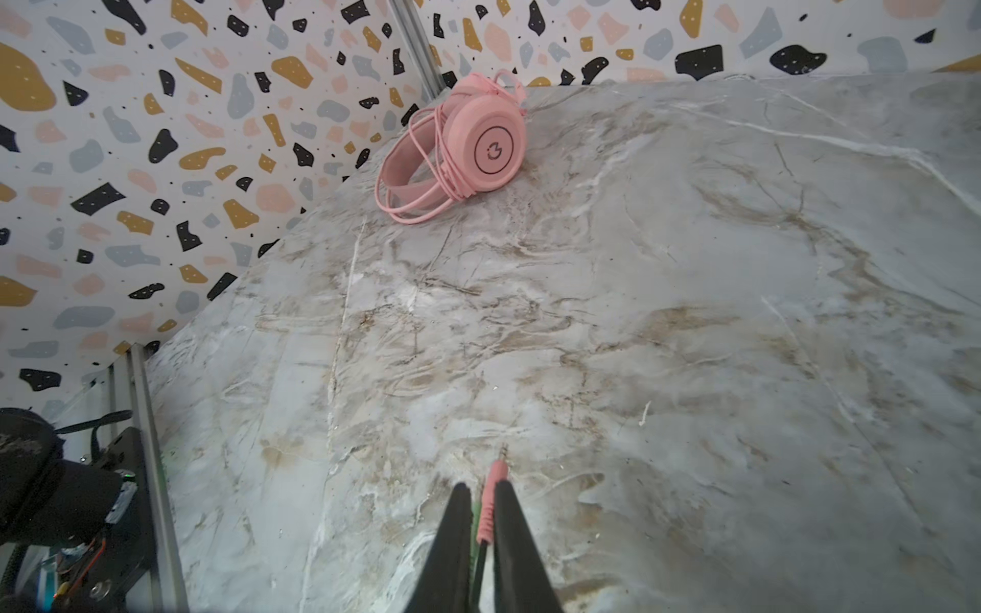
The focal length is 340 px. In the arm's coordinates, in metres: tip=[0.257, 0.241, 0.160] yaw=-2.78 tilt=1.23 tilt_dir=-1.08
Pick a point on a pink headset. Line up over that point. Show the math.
Pink headset: at (479, 149)
Where the gripper would land: (568, 570)
Error right in the image ≈ -0.025 m
Error up in the image ≈ 0.359 m
Image right, in the arm's axes = (cos(yaw), sin(yaw)) = (cos(-2.78), sin(-2.78)) = (-0.935, -0.354)
Image up, in the arm's axes = (-sin(yaw), cos(yaw)) = (0.354, -0.935)
Move = error right × image right + error up × image up = -0.025 × (-0.935, -0.354) + 0.359 × (0.354, -0.935) = (0.150, -0.327) m
Goal = tip + move = (0.257, 0.241) + (0.150, -0.327) = (0.407, -0.086) m
Length of the move = √(0.150² + (-0.327)²) = 0.360 m
Lined up before the move (within 0.02 m)? 0.360 ≥ 0.02, so no
